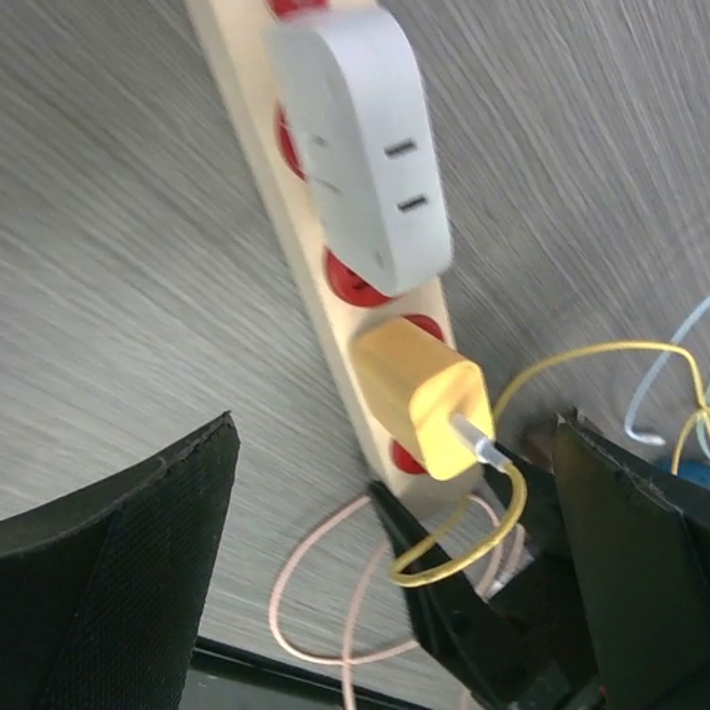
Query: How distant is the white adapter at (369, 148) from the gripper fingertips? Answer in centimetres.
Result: 6.8 cm
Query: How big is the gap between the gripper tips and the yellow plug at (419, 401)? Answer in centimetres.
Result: 3.0 cm
